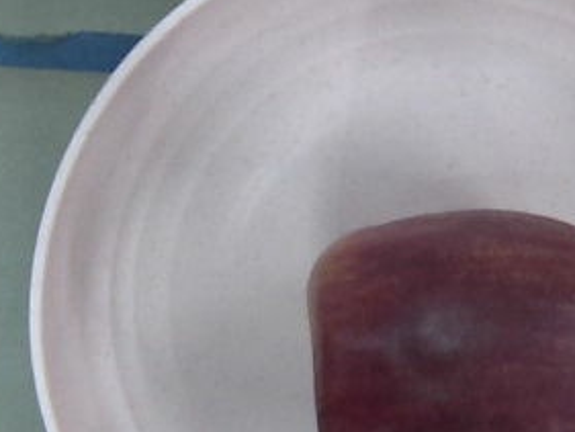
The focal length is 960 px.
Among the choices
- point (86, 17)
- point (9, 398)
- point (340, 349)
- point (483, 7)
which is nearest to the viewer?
point (340, 349)

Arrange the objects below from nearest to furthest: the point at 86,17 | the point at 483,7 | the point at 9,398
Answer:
the point at 483,7
the point at 86,17
the point at 9,398

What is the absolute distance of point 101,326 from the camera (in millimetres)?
242

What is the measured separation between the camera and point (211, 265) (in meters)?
0.245

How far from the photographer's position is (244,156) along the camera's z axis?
0.238m

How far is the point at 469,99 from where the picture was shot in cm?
23.2

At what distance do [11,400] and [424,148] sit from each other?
129mm

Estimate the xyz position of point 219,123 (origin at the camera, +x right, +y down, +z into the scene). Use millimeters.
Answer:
(-16, -22, 234)

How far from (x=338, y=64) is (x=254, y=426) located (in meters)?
0.097

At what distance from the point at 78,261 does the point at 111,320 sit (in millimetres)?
19

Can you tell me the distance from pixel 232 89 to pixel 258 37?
14mm

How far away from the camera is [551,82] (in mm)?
228

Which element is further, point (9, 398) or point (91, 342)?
point (9, 398)

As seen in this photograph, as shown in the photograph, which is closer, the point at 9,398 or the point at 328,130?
the point at 328,130

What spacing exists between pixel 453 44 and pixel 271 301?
7.9 cm

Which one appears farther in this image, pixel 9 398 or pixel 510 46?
pixel 9 398

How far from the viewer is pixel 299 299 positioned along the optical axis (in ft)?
0.810

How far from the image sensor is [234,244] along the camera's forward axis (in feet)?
0.801

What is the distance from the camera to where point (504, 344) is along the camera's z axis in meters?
0.169

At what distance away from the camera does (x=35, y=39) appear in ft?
0.800

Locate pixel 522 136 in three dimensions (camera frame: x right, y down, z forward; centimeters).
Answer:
(5.8, -2.0, 23.3)

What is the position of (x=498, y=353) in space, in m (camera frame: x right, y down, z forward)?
(0.038, 0.025, 0.169)

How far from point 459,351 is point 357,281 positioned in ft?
0.087
